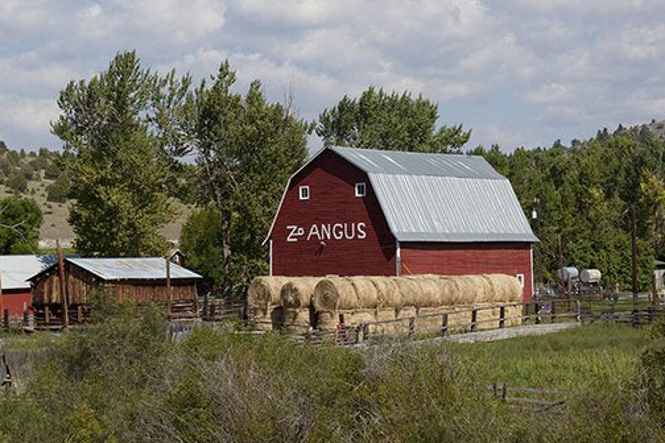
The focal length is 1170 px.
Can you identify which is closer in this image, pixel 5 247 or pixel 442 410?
pixel 442 410

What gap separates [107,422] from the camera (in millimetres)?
19700

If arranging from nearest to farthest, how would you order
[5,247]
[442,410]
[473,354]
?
[442,410], [473,354], [5,247]

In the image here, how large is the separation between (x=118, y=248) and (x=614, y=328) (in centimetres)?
2983

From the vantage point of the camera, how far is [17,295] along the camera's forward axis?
60357 mm

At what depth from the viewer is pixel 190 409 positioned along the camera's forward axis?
63.9 feet

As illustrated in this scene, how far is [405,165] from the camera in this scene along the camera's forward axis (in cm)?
5289

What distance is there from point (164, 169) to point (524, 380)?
38.7 metres

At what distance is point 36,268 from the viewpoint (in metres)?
63.2

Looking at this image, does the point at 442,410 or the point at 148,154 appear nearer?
the point at 442,410

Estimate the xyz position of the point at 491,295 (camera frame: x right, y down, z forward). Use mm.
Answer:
(6519, 3042, 49180)

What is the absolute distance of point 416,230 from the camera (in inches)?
1944

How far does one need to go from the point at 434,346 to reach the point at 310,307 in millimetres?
21629

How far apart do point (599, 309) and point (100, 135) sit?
29652 millimetres

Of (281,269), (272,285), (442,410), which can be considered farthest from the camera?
(281,269)

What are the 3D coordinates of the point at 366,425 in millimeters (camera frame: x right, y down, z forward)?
(551, 3439, 20177)

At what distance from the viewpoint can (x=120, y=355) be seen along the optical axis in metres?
24.7

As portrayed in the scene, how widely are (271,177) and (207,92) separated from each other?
603 cm

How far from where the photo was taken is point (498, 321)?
156ft

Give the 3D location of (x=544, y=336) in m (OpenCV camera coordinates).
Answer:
(7.31, 3.98, 41.64)

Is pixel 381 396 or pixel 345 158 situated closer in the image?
pixel 381 396

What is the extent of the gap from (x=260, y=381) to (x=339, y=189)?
31646mm

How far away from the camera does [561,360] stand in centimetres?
3346
